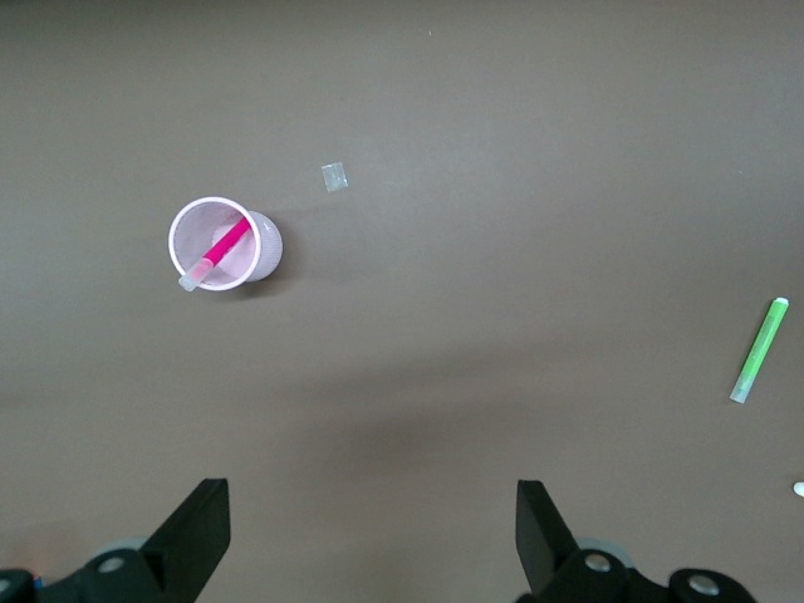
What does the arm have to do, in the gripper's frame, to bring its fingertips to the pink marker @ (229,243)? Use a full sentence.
Relative to the gripper's fingertips, the pink marker @ (229,243) is positioned 6.8 inches to the left, 3.9 inches up and 13.7 inches forward.
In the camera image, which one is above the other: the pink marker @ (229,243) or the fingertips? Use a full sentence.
The pink marker @ (229,243) appears above the fingertips in the camera image.
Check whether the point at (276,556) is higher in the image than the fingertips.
No.
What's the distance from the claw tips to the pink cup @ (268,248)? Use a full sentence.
Right now, the pink cup @ (268,248) is 15.2 inches from the gripper tips.
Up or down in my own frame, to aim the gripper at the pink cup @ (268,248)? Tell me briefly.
Shift up.
